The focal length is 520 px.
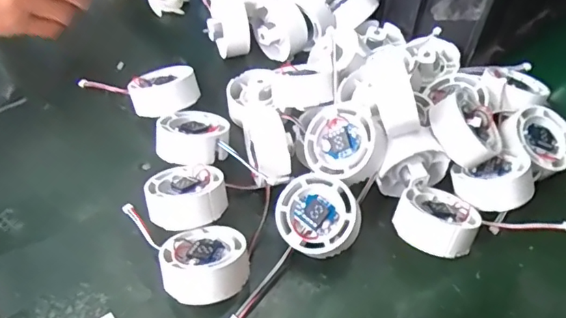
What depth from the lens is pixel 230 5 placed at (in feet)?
1.64

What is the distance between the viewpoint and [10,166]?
43.8 centimetres

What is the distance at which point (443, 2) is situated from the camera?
45.2 cm

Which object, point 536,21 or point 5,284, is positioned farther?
point 536,21

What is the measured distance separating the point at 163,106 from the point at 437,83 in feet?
0.74

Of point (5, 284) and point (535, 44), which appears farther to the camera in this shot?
point (535, 44)

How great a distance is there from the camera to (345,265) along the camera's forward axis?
36.5 centimetres

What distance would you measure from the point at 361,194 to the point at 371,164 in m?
0.03

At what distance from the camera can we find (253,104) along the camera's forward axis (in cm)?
43.9

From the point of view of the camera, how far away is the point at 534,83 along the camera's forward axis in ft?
1.46

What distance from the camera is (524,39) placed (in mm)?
515

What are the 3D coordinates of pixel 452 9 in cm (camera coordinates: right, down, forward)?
(14.7, -13.0, 44.9)

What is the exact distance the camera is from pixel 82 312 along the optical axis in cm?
33.2

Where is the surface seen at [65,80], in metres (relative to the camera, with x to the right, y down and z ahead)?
(-0.193, -0.070, 0.462)

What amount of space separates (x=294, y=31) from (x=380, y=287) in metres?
0.24

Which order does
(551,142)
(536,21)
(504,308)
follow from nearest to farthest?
(504,308)
(551,142)
(536,21)

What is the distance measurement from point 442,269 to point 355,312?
0.227ft

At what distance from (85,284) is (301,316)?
14.5cm

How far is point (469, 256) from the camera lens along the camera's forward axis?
359 mm

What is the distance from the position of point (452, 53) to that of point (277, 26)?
161 millimetres

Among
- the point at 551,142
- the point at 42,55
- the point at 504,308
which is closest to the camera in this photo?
the point at 504,308

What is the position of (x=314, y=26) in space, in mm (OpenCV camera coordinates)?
(29, -120, 471)

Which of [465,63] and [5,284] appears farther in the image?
[465,63]
